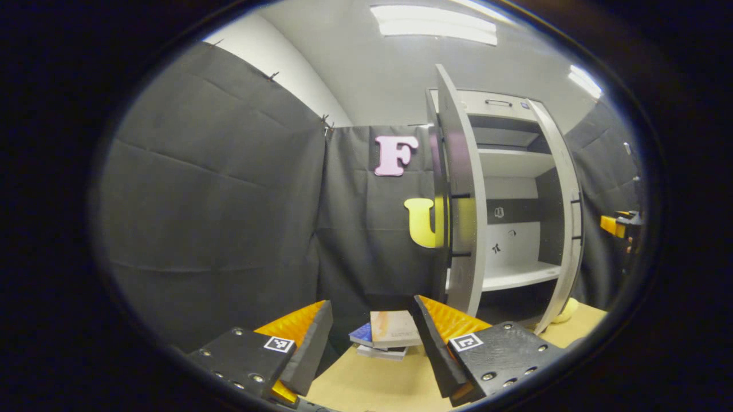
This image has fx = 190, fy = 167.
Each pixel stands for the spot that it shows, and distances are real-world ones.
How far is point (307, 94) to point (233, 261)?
~2.048 m
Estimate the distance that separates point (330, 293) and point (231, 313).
~0.634 m
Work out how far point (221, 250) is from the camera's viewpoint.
~0.498 m
